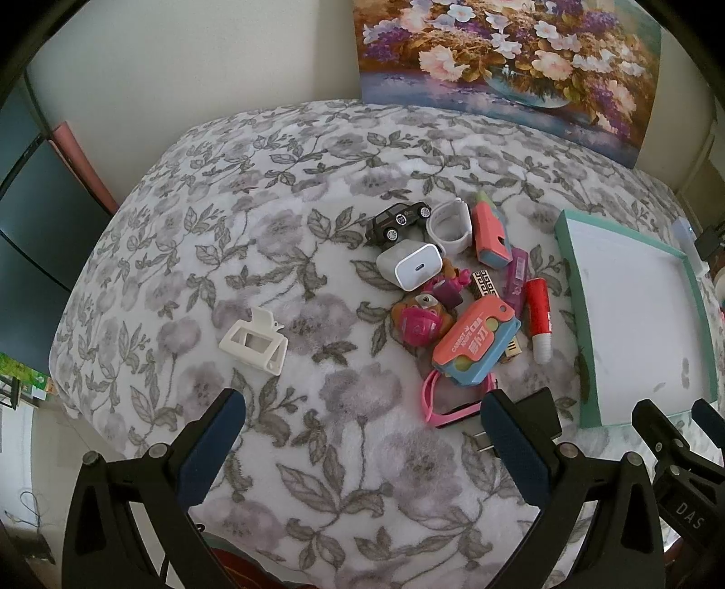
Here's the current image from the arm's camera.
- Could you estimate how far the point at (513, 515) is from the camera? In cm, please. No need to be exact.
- approximately 15 cm
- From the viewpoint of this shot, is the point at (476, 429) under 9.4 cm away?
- no
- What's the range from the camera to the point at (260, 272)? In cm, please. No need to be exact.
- approximately 27 cm
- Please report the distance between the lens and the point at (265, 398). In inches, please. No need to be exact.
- approximately 9 in
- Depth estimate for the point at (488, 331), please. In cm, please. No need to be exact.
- approximately 18 cm
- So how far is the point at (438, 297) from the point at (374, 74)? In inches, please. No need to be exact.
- approximately 18 in
